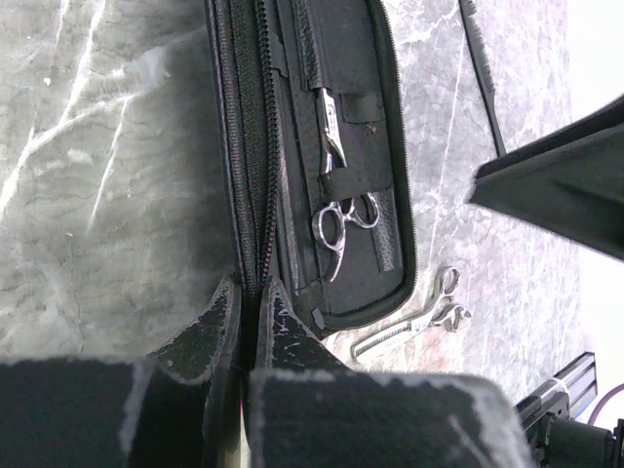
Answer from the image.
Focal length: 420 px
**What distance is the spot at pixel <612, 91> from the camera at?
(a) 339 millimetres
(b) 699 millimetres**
(b) 699 millimetres

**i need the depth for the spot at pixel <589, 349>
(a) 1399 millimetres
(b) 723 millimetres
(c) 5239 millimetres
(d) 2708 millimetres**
(b) 723 millimetres

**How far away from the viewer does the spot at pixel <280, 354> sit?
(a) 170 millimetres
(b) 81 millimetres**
(b) 81 millimetres

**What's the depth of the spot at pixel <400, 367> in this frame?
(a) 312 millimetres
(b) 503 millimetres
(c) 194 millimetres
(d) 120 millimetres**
(a) 312 millimetres

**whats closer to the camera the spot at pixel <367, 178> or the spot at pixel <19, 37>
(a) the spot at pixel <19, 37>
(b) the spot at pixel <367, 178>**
(a) the spot at pixel <19, 37>

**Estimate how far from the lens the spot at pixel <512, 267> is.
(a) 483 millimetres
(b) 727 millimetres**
(a) 483 millimetres

